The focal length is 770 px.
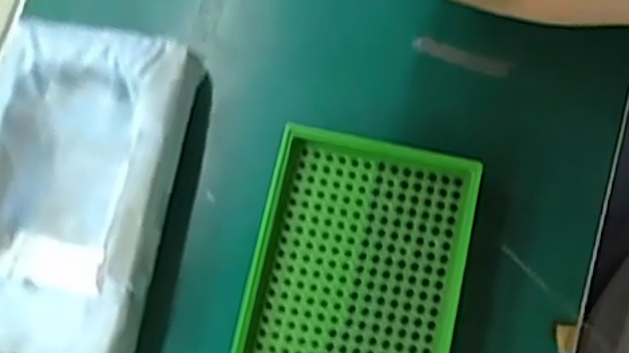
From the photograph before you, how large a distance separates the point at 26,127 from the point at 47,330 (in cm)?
9.0

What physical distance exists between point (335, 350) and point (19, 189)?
0.511 ft

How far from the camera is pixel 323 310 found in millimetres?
340

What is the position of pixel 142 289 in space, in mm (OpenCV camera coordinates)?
(-75, 50, 348)

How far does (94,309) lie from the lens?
0.334 m

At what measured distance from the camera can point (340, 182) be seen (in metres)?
0.352

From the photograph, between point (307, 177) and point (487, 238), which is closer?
point (307, 177)

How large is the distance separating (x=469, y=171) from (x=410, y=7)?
87 mm

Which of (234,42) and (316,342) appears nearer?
(316,342)

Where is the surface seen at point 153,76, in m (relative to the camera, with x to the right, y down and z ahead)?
(-0.070, -0.044, 0.352)

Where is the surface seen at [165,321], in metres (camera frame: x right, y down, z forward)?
(-0.069, 0.069, 0.369)

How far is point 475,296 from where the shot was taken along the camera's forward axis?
0.396 meters

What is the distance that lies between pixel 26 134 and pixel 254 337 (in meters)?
0.135

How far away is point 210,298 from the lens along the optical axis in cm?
37.9

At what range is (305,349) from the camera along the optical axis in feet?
1.107

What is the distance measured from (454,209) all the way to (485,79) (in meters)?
0.072

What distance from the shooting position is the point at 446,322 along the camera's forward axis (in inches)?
13.13

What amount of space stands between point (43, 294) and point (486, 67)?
0.226 meters

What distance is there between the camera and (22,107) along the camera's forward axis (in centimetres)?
35.5

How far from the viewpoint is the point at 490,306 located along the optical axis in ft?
1.294

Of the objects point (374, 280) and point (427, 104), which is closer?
point (374, 280)
